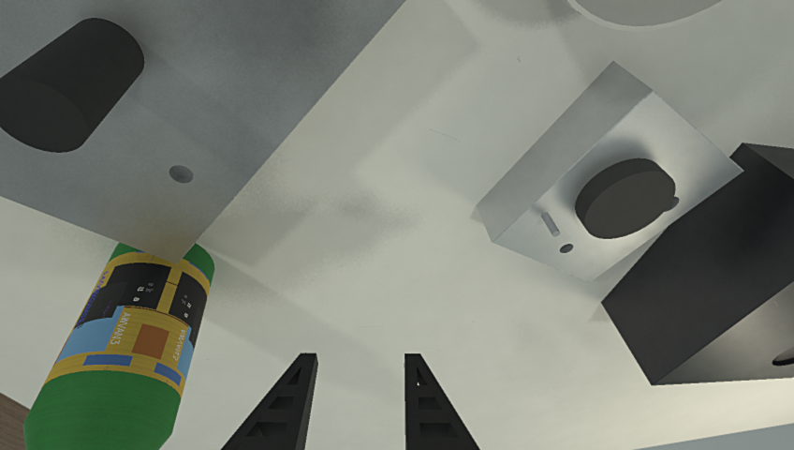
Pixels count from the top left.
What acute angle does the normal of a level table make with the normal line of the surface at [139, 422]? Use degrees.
62
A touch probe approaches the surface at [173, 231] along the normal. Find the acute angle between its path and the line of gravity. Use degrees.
0
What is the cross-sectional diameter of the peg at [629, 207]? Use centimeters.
5
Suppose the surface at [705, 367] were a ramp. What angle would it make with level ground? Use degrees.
0
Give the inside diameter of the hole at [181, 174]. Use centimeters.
1
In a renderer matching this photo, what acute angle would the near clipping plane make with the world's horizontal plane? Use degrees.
44
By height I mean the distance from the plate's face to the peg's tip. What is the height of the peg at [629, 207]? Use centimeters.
1
